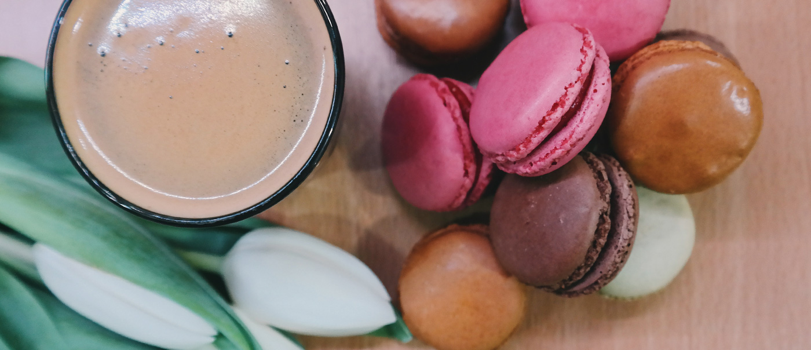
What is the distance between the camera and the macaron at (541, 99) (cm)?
The depth is 14.3 cm.

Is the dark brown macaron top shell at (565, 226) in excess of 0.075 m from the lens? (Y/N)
Y

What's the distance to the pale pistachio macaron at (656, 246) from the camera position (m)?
About 0.182 m.

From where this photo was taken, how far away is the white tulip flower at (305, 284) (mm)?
Somewhere near 181 mm.

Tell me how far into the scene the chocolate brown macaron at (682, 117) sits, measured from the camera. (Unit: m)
Depth: 0.159 m.

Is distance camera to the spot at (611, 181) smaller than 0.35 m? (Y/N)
Y

